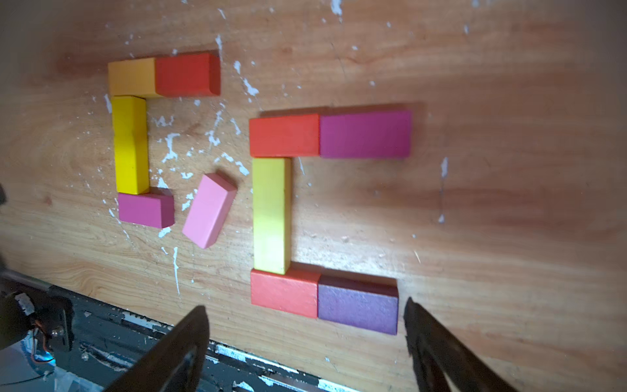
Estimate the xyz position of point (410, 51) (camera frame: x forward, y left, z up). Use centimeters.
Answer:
(14.9, -7.0, 8.9)

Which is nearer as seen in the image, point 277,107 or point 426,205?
point 426,205

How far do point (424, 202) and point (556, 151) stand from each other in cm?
7.7

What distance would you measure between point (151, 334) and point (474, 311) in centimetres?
33.5

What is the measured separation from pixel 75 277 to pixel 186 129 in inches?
10.44

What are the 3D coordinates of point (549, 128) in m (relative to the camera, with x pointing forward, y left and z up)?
(0.131, -0.145, 0.035)

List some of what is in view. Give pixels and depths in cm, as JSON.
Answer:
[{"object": "magenta block", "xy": [365, 134], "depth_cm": 15.0}, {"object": "pale yellow block", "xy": [271, 215], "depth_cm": 18.0}, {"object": "pink block", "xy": [209, 210], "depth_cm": 20.0}, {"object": "purple block", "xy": [358, 304], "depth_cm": 16.5}]

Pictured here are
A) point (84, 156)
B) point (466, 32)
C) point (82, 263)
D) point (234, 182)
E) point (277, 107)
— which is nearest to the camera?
point (466, 32)

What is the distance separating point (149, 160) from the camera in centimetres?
23.4

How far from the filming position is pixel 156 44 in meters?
0.215

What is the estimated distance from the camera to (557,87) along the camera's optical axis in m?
0.128

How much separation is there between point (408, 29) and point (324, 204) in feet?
0.419

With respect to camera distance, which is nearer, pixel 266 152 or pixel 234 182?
pixel 266 152

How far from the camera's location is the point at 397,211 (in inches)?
6.41

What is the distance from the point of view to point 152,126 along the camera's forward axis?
0.749 ft

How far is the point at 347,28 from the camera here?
0.160m

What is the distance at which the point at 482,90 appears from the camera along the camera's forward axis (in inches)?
5.49

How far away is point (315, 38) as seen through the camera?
0.168 m
